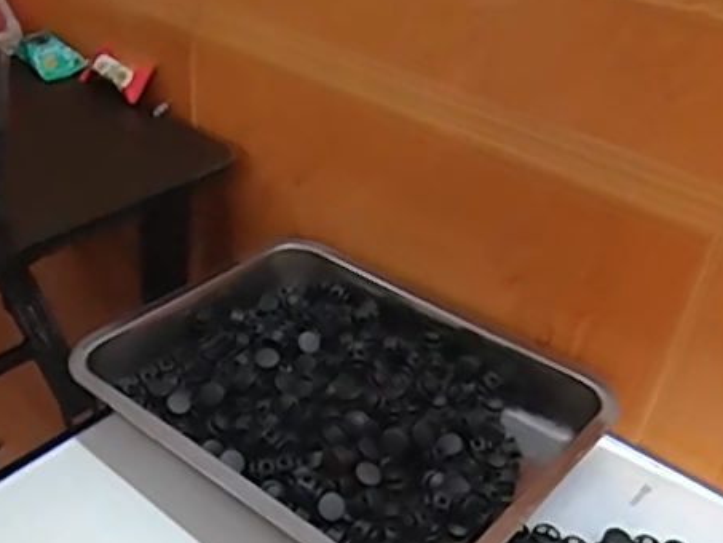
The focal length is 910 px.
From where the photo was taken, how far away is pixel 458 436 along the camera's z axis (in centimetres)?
59.5

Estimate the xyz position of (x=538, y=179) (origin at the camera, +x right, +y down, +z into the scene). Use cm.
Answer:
(12.2, -6.3, 63.8)

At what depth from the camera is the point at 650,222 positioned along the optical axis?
589mm

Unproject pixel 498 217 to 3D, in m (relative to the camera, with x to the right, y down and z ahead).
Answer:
(0.099, -0.039, 0.667)

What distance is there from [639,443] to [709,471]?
0.049 metres

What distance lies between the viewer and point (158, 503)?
0.575 meters

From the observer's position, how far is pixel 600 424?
583 millimetres

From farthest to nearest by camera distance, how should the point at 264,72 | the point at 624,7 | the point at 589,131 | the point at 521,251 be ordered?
the point at 264,72 → the point at 521,251 → the point at 589,131 → the point at 624,7

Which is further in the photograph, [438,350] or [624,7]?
[438,350]

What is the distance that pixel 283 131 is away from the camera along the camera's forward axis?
0.737 meters

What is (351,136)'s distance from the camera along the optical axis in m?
0.717

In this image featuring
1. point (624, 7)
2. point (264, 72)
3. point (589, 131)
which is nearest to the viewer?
point (624, 7)

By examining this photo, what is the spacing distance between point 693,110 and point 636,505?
247 millimetres

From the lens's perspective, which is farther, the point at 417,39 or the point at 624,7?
the point at 417,39

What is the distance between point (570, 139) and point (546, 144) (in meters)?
0.019

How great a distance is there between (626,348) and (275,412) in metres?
0.245

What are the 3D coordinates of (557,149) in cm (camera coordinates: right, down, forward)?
(13.1, -8.1, 61.7)

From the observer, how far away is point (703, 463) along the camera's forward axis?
0.626 m

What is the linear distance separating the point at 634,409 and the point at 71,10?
24.37 inches

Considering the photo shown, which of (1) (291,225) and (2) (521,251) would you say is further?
(1) (291,225)

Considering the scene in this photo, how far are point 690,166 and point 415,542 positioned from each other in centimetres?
27.7

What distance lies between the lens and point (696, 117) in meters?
0.539

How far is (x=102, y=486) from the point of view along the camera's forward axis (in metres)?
0.553
